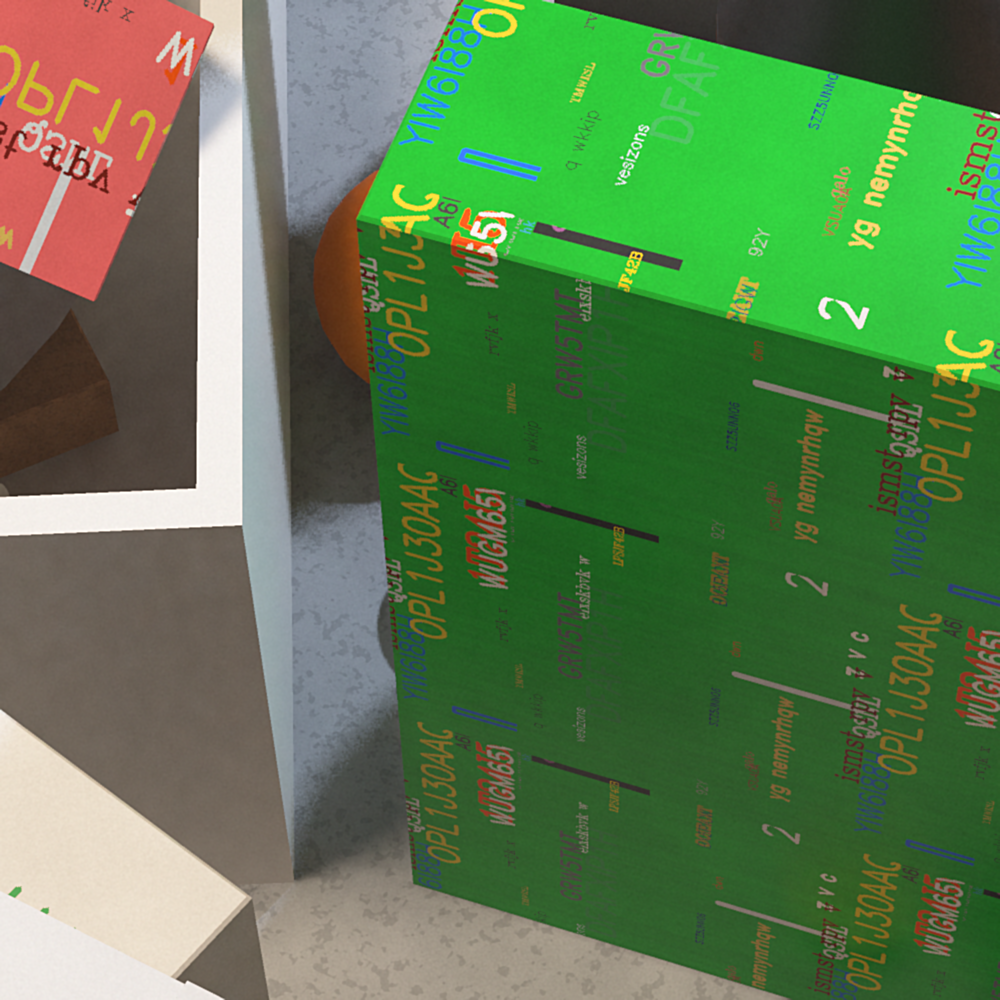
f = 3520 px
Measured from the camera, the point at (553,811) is eight hundred forty-eight millimetres away.
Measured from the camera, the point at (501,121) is six hundred eighty-seven millimetres away.
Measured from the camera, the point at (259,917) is nine hundred four millimetres away.
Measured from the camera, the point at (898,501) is six hundred ninety-one millimetres away.
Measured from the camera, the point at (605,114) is six hundred eighty-seven millimetres away.
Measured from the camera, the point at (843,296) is six hundred sixty-two millimetres away.
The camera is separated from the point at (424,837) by eight hundred eighty-three millimetres.
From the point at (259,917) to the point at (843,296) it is three hundred ten millimetres.
